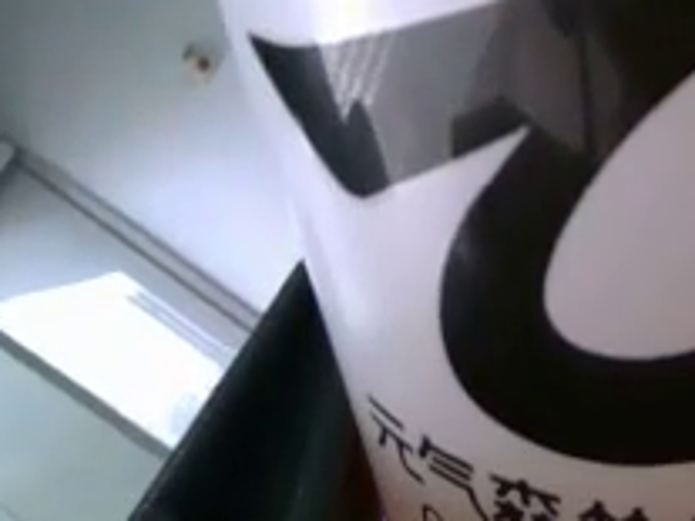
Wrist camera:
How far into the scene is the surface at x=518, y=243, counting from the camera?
6 centimeters.
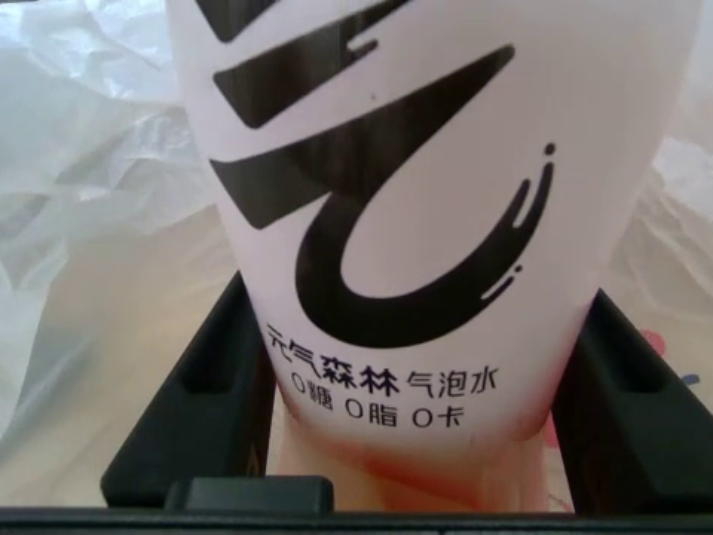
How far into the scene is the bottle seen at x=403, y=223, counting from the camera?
6 centimeters.
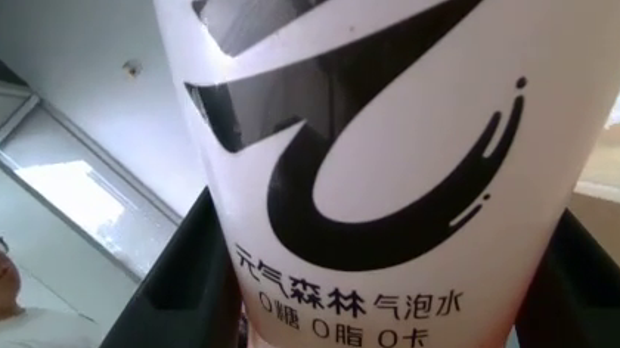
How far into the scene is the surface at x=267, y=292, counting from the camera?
8 centimeters.
